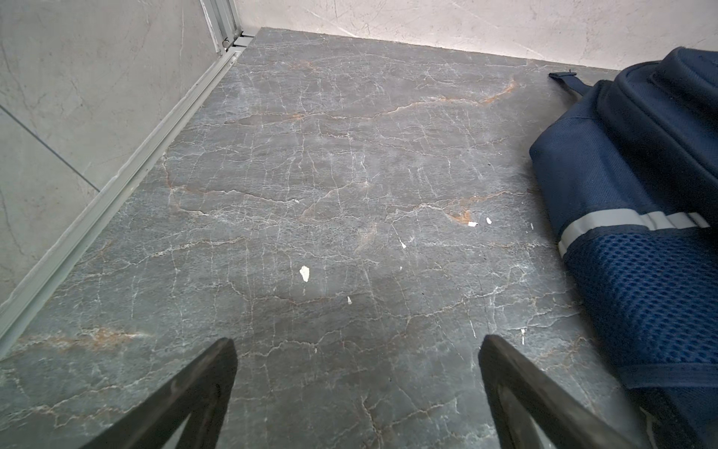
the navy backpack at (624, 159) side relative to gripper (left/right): right
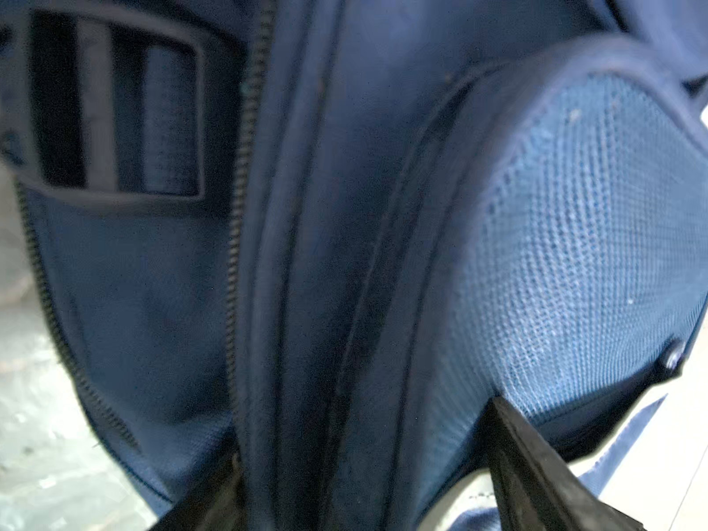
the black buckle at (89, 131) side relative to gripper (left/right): left
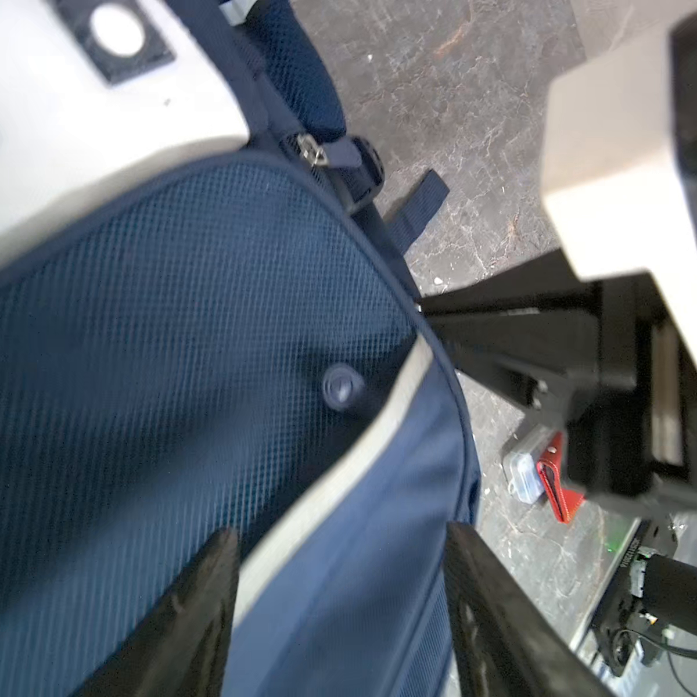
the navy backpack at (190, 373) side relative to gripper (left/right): left
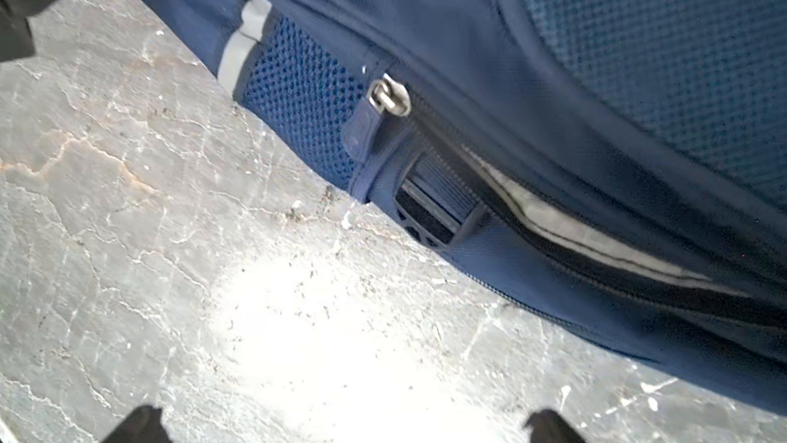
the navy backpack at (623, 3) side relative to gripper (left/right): right
